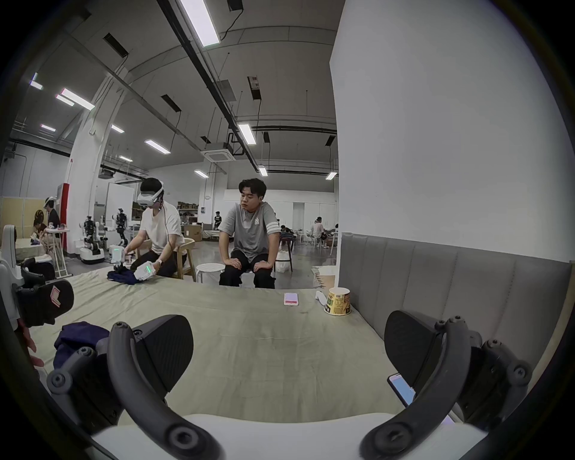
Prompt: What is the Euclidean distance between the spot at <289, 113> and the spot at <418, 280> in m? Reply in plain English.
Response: Best guess: 6.58 m.

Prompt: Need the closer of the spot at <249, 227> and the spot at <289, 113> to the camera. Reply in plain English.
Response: The closer one is the spot at <249, 227>.

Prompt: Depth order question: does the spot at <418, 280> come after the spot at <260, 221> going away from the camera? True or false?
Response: false

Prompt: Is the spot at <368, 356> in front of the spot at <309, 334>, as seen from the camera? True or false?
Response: true

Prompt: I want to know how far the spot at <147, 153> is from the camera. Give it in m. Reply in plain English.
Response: 6.27 m or so.

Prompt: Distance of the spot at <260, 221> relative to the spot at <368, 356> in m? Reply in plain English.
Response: Roughly 1.23 m.

